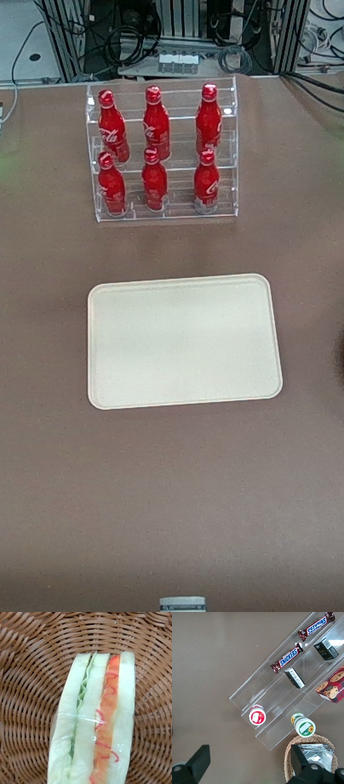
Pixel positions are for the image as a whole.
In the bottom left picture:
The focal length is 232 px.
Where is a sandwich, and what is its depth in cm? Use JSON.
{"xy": [93, 747], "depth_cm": 14.4}
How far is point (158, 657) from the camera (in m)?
0.209
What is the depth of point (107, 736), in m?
0.148
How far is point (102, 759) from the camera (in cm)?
14.1
